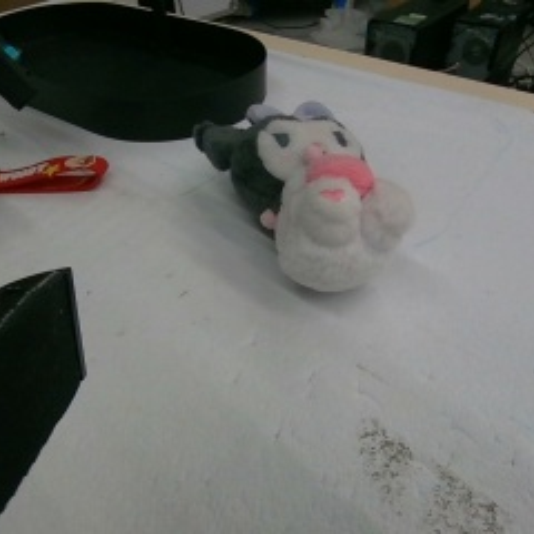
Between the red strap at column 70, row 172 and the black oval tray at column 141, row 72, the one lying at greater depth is the black oval tray.
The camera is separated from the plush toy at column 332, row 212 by 17.7 cm.
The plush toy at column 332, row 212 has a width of 5.7 cm.
